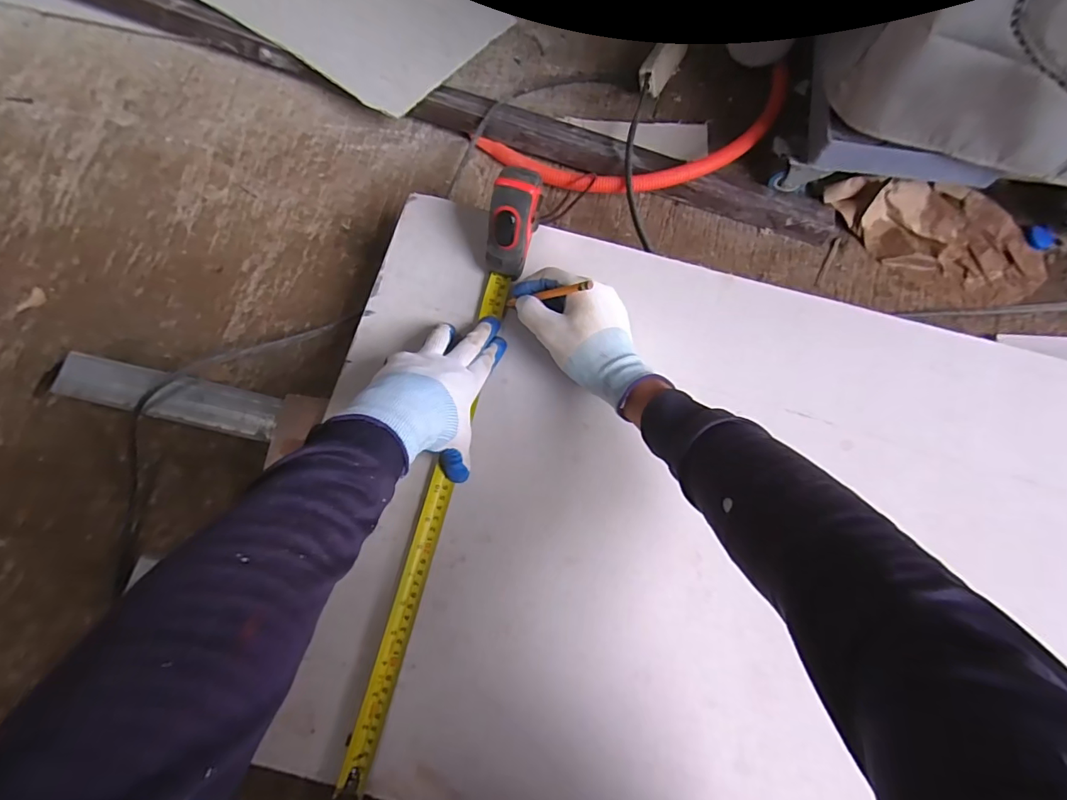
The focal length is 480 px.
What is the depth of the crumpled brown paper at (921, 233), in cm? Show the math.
Edges: (832, 183), (1038, 289)
Real size ≈ 29.2 cm
Apparent size = √((1038 - 832)² + (289 - 183)²) = 232 px
Distance = focal length · real size / apparent size = 480 · 29.2 / 232 = 60.4 cm
